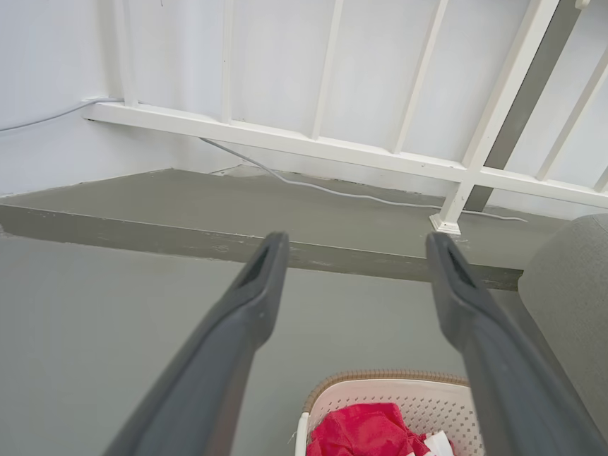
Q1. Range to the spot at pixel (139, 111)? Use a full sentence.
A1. The depth of the spot at pixel (139, 111) is 71.0 centimetres.

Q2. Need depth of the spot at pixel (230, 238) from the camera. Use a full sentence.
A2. The depth of the spot at pixel (230, 238) is 72.9 centimetres.

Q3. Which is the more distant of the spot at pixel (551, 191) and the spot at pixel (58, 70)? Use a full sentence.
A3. Checking the spot at pixel (551, 191) against the spot at pixel (58, 70), the farther from the camera turns out to be the spot at pixel (551, 191).

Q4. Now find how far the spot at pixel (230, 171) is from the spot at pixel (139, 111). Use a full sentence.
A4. The actual distance between the spot at pixel (139, 111) and the spot at pixel (230, 171) is close to 27.0 centimetres.

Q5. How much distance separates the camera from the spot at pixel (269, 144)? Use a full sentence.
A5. Seen from the camera, the spot at pixel (269, 144) lies at a depth of 74.3 centimetres.

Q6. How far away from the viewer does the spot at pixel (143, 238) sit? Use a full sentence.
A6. In this image, the depth of the spot at pixel (143, 238) is roughly 72.9 centimetres.

